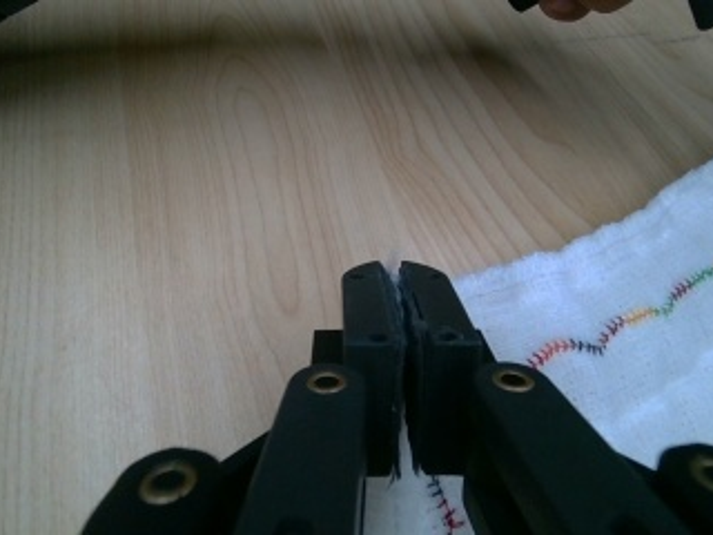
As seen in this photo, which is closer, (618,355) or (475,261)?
(618,355)

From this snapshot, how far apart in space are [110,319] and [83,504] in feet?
0.162

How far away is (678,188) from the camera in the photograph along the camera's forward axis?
0.617 ft

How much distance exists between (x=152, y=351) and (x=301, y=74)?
5.17 inches

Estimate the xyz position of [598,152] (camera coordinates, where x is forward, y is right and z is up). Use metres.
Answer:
(0.206, 0.103, 0.049)

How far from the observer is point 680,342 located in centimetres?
15.3

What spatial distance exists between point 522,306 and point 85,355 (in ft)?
0.435

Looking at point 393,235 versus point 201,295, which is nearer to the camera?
point 201,295

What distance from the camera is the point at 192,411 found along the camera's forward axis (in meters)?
0.131

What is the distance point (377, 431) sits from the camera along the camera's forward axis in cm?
7.7

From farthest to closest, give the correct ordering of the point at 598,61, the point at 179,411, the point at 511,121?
the point at 598,61, the point at 511,121, the point at 179,411

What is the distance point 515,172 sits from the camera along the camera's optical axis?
0.194m

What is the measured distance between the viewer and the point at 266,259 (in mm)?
158

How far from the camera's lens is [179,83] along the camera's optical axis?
0.637 ft

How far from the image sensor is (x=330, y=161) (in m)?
0.184

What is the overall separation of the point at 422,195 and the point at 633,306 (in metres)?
0.081

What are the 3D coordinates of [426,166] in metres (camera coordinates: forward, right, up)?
(0.189, 0.027, 0.040)

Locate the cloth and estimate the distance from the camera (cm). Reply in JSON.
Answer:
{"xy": [682, 357], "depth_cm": 14.9}
